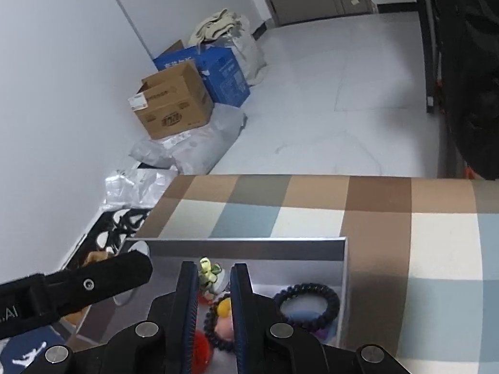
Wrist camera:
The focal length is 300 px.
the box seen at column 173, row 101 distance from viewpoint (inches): 41.7
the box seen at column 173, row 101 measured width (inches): 11.4
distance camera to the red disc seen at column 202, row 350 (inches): 8.0
